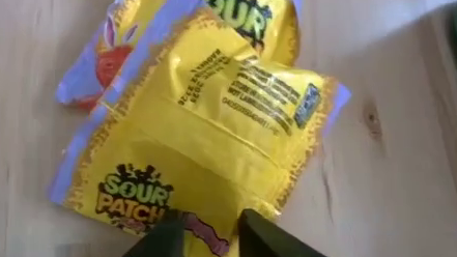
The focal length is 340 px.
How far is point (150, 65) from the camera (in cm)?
10.1
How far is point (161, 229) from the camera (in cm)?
8.8
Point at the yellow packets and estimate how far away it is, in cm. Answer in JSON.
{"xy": [198, 142], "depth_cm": 9.5}
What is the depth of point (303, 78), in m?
0.102
